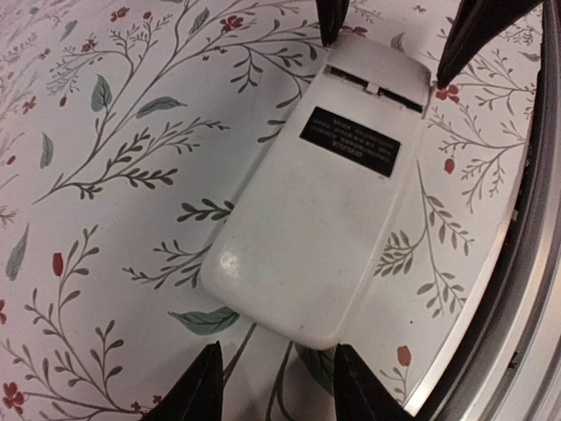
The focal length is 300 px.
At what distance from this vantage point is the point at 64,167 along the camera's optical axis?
0.422 ft

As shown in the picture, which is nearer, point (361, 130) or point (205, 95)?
point (361, 130)

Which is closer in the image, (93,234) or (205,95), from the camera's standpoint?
(93,234)

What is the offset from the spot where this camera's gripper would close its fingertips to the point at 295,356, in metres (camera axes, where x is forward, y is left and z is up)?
(0.008, -0.006, -0.004)

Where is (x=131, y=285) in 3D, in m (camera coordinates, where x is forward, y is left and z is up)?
(0.110, 0.060, -0.033)

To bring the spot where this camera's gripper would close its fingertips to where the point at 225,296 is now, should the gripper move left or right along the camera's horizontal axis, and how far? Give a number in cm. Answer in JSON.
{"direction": "left", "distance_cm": 1.7}

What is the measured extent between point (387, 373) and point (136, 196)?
5.03 inches

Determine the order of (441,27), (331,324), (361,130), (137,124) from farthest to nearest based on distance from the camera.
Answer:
1. (441,27)
2. (137,124)
3. (361,130)
4. (331,324)

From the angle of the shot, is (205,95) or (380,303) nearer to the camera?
(380,303)

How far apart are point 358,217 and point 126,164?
105 mm

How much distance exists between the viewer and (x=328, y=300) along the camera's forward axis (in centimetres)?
9.1

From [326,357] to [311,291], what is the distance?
0.105 feet

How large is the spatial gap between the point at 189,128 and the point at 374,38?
11.9 cm

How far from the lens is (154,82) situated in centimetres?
14.4

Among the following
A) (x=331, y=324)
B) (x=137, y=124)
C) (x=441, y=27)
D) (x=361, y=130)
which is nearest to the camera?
(x=331, y=324)

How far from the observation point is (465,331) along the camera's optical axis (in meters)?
0.104

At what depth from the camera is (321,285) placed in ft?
0.302

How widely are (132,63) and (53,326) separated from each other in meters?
0.149

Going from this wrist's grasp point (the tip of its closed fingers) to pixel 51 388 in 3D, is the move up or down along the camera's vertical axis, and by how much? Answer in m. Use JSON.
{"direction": "down", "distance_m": 0.033}

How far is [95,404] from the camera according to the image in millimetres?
93

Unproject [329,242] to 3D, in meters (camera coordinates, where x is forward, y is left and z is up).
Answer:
(0.096, -0.017, -0.012)

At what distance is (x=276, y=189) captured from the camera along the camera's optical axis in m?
0.103

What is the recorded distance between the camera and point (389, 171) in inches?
4.13

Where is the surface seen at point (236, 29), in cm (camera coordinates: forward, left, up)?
(15.6, 2.5, 10.5)

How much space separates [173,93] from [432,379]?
17.9 cm

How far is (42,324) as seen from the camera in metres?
0.103

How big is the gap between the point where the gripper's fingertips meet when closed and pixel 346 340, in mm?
27
